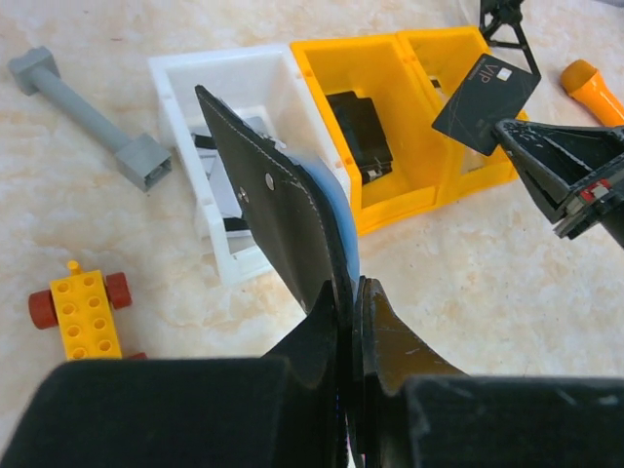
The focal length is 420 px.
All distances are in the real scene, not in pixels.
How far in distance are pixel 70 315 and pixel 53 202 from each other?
4.09 inches

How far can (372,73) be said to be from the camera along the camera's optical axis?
0.45m

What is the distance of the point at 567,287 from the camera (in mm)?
487

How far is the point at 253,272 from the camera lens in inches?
13.80

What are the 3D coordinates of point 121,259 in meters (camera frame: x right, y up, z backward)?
(-0.153, -0.021, -0.357)

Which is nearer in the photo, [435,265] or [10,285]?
[10,285]

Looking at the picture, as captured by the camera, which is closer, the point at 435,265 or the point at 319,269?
the point at 319,269

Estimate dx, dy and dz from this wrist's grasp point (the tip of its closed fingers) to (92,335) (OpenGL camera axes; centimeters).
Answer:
(-16.7, -5.2, -15.9)

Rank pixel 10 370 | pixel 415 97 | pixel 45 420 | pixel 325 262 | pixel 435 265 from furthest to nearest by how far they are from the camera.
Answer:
pixel 435 265 → pixel 415 97 → pixel 10 370 → pixel 325 262 → pixel 45 420

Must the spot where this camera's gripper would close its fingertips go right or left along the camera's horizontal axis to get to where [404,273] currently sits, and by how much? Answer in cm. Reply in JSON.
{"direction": "right", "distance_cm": 8.0}

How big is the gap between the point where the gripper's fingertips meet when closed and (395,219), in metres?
0.27

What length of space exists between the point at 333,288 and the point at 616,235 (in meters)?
0.26

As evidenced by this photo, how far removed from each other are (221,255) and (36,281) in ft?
0.46

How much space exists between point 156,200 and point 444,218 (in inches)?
11.64

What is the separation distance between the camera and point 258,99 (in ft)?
1.37

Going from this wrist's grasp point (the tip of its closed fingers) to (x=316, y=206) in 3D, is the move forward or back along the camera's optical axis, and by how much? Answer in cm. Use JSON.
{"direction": "back", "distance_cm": 2.5}

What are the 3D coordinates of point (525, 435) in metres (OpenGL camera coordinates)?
(0.016, -0.015, -0.030)

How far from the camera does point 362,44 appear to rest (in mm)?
404

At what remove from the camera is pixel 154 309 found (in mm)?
352

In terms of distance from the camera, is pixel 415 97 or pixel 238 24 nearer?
pixel 415 97

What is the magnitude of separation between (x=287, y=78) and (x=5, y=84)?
0.23 metres

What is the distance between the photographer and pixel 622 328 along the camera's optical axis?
49.2 cm

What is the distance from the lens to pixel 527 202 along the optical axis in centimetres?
51.1

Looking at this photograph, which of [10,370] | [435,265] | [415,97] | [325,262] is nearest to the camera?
[325,262]

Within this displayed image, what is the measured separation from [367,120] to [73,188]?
0.943ft

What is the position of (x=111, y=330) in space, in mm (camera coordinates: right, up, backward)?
(-142, -68, -314)

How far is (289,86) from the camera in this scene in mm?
376
